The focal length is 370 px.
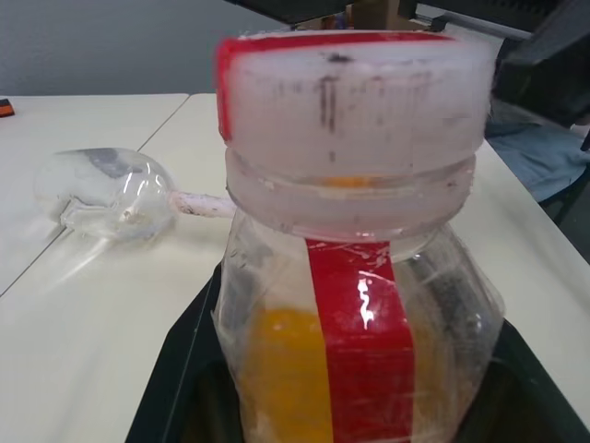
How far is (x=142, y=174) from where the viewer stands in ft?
0.830

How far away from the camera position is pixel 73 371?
0.196 m

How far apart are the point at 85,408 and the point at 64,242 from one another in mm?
156

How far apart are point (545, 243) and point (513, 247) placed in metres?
0.026

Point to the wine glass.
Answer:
(106,193)

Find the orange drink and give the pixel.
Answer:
(277, 368)

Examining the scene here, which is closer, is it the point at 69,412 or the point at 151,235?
the point at 69,412

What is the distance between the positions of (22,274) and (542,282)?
0.364 m

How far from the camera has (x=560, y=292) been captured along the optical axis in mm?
231

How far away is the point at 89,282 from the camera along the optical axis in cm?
25.2

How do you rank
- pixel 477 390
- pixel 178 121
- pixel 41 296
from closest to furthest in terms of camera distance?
1. pixel 477 390
2. pixel 41 296
3. pixel 178 121

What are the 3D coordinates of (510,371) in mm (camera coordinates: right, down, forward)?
(37, 26, 62)

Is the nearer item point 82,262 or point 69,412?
point 69,412

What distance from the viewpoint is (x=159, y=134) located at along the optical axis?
1.525ft

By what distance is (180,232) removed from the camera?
0.293m

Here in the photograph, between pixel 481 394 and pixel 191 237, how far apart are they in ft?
0.824

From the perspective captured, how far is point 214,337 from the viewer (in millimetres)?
64

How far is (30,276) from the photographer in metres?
0.260

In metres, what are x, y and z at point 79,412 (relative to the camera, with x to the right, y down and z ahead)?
(-0.108, 0.094, 0.179)
